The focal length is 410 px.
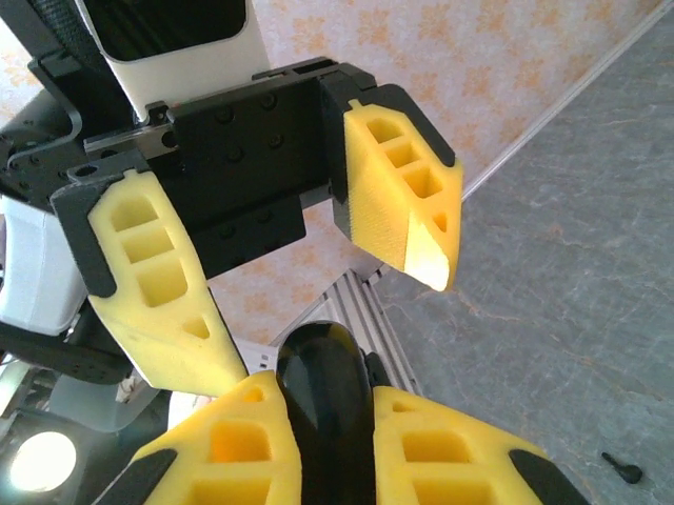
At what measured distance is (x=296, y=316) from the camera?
0.86m

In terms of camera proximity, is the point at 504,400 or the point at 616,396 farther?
the point at 504,400

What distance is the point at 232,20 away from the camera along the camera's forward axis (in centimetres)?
12.0

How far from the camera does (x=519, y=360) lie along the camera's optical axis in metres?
0.48

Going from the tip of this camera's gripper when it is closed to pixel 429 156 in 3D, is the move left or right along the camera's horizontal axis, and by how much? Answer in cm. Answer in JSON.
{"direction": "right", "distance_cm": 2.7}

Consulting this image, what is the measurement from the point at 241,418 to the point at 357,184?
0.09 metres

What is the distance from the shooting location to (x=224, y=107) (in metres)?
0.13

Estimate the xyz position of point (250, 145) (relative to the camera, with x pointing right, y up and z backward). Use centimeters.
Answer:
(-3.2, 3.7, -14.6)

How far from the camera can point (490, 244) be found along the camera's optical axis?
0.60 meters

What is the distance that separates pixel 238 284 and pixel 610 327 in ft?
1.96

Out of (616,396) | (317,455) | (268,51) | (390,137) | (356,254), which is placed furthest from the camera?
(356,254)

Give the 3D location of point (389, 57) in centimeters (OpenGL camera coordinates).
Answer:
(7.3, 29.3, -62.5)

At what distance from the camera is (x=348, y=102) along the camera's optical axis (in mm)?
136

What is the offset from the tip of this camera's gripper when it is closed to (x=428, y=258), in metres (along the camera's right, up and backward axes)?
(0.025, 0.033, -0.026)

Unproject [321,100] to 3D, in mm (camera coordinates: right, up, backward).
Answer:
(-7, 53, -146)

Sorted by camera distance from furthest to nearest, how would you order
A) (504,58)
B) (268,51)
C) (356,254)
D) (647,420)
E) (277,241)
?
(356,254), (504,58), (268,51), (647,420), (277,241)

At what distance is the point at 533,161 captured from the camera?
2.040 ft

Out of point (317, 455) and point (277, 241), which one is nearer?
point (317, 455)

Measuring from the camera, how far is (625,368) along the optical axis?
398mm

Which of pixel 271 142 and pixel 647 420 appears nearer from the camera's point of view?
pixel 271 142

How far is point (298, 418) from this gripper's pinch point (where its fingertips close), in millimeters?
19

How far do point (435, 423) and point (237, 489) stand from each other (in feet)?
0.11

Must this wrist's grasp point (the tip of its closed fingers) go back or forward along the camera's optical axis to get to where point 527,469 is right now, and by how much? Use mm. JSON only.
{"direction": "back", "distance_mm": 36}

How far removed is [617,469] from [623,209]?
0.28m

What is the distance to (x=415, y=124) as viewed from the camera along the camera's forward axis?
0.14m

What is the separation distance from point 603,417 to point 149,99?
456 millimetres

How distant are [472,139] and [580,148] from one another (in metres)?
0.20
